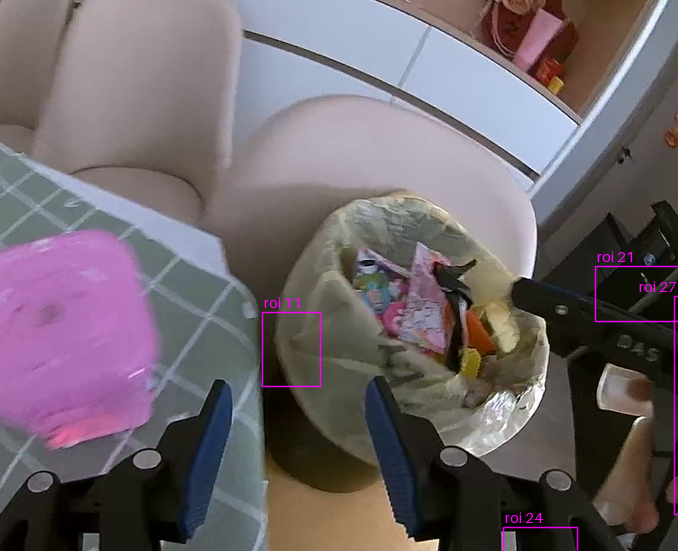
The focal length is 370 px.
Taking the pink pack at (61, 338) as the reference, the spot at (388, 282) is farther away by 7.7 inches.
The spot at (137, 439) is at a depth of 6.8 inches.
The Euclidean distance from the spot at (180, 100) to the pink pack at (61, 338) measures 28.7 inches.
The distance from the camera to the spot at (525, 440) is 49.5 inches.
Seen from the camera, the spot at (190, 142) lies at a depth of 29.0 inches.
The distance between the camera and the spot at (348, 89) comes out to 31.0 inches.
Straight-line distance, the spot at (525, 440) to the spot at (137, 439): 59.6 inches.
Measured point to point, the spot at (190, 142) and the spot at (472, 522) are 33.0 inches apart.
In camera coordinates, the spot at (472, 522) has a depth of 2.1 inches.
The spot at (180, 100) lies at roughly 26.4 inches from the camera.
